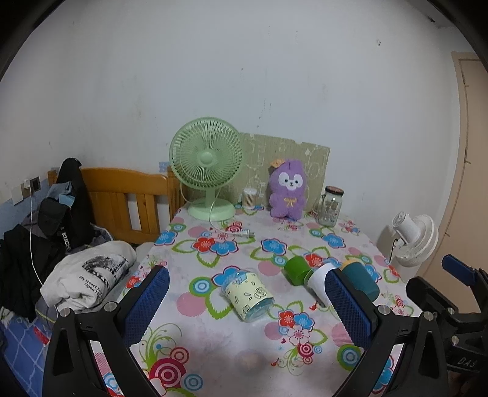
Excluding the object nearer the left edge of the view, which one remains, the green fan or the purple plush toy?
The purple plush toy.
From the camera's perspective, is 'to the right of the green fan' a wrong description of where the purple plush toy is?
No.
